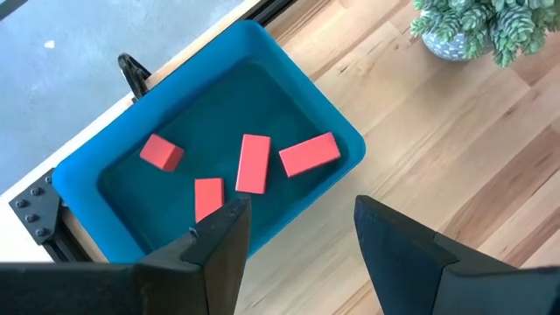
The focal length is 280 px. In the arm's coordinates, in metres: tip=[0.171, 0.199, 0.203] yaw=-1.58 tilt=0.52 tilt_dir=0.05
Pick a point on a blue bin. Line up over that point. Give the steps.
Blue bin: pixel (289, 96)
Where the gripper would land: (298, 208)
Gap right in the picture ≈ -0.009 m
Gap up in the picture ≈ 0.132 m
Picture right, in the arm's axes = (cos(yaw), sin(yaw)) = (cos(-1.58), sin(-1.58)) = (-0.009, -1.000)
Picture up, in the arm's axes = (-sin(yaw), cos(yaw)) = (1.000, -0.009)
Move = gap right × picture right + gap up × picture up = -0.009 × (-0.009, -1.000) + 0.132 × (1.000, -0.009) = (0.132, 0.008) m
Target = tip + move = (0.171, 0.199) + (0.132, 0.008) = (0.303, 0.207) m
Distance to move = √(0.132² + 0.008²) = 0.132 m
Already lined up (within 0.02 m)? 0.132 ≥ 0.02, so no
